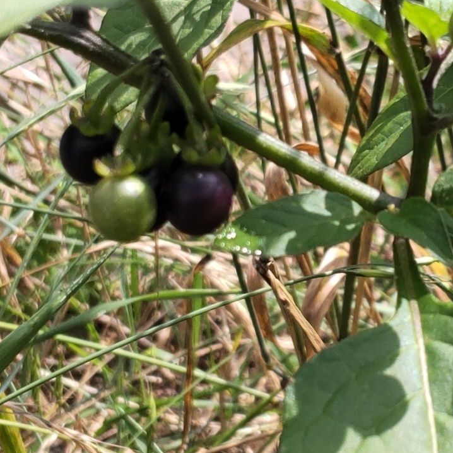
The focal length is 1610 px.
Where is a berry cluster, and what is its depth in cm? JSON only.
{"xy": [148, 172], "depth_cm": 19.9}
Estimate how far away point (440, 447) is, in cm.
19.7
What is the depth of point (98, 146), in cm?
20.7
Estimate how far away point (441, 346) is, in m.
0.207
